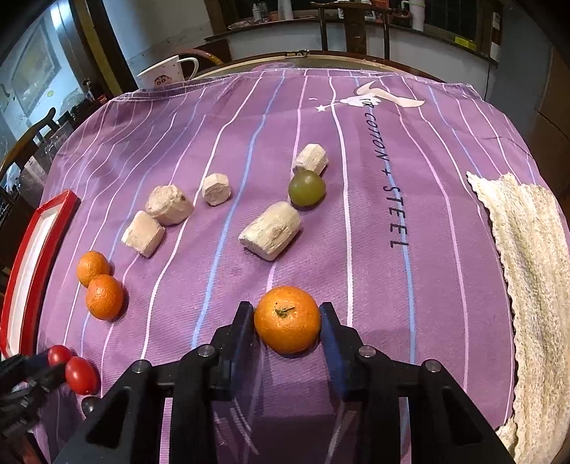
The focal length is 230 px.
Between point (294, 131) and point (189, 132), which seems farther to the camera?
point (189, 132)

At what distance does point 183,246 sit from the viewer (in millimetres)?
162

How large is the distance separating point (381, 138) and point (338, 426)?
237 millimetres

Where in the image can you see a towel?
[526,271]

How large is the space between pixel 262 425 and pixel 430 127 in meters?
0.334

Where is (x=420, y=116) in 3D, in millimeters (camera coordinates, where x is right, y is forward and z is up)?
(179, 234, 158)

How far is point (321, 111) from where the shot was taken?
0.777 feet

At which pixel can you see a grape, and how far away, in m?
[307, 187], 0.156 m

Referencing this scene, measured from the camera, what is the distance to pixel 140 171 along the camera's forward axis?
237 mm

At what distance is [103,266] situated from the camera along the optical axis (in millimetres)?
147

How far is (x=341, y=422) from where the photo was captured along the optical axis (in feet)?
0.278

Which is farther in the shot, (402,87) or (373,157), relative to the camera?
(402,87)

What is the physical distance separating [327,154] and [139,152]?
0.275m

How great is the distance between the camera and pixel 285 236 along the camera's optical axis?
13.7cm

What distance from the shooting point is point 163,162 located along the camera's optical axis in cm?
23.2

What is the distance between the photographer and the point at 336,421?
85 mm

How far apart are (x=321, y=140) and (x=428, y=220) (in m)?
0.122

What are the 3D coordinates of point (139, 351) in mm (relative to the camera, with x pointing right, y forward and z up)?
(-103, 117, -81)

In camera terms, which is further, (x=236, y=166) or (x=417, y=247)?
(x=236, y=166)
